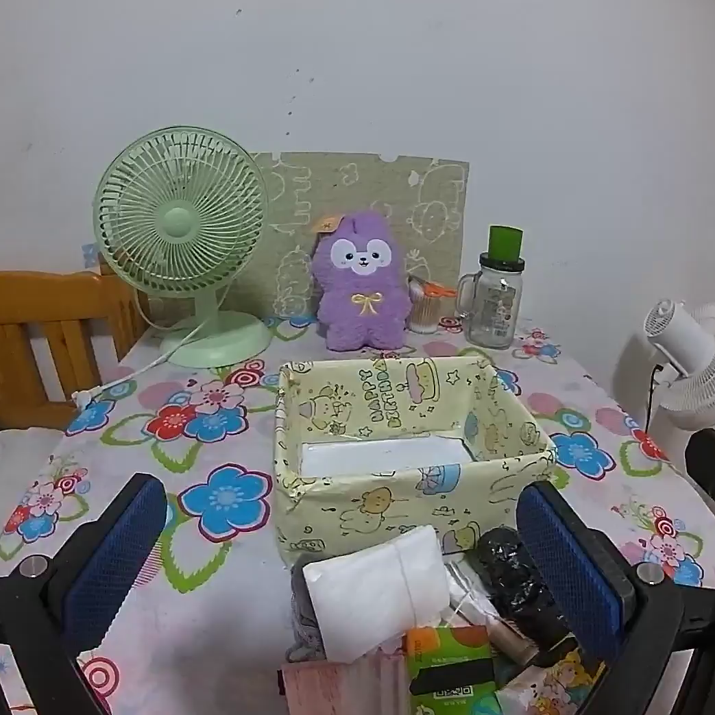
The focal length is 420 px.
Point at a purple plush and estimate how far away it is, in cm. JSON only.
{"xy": [355, 262], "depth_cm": 60.7}
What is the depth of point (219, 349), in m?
0.581
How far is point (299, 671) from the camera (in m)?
0.208
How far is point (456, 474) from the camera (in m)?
0.254
